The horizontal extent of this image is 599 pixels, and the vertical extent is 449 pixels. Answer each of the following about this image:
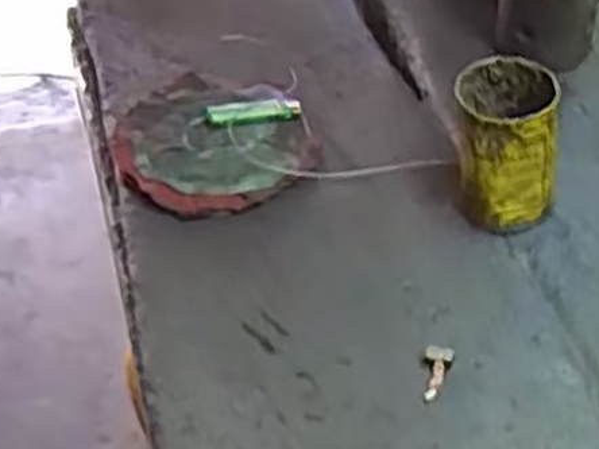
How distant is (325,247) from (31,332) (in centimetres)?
119.0

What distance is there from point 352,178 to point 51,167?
4.667ft

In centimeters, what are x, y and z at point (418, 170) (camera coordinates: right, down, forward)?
(9.9, -4.5, 79.7)

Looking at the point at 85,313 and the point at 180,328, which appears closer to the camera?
the point at 180,328

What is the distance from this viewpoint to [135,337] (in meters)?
0.74

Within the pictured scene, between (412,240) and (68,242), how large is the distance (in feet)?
4.48

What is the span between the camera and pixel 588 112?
80.6 cm

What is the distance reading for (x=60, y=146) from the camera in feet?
7.10

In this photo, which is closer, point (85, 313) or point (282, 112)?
point (282, 112)

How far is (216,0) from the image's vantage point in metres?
1.03

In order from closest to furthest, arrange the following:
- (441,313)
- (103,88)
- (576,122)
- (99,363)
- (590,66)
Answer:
(441,313) < (576,122) < (590,66) < (103,88) < (99,363)

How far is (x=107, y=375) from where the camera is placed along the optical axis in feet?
5.73

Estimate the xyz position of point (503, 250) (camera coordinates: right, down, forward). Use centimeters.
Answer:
(15.5, 2.0, 72.2)

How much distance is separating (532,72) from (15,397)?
126.9 centimetres

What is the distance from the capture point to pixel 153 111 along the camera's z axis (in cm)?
87.3

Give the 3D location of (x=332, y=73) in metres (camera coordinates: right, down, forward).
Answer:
(0.032, -0.145, 0.931)

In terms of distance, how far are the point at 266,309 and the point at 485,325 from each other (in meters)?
0.16

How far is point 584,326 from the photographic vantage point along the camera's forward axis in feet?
2.23

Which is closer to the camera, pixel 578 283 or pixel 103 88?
pixel 578 283

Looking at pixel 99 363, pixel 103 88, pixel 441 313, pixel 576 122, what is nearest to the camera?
pixel 441 313

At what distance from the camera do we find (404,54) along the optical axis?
93.7 centimetres

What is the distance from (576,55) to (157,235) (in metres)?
0.41

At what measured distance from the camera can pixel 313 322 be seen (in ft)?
2.29
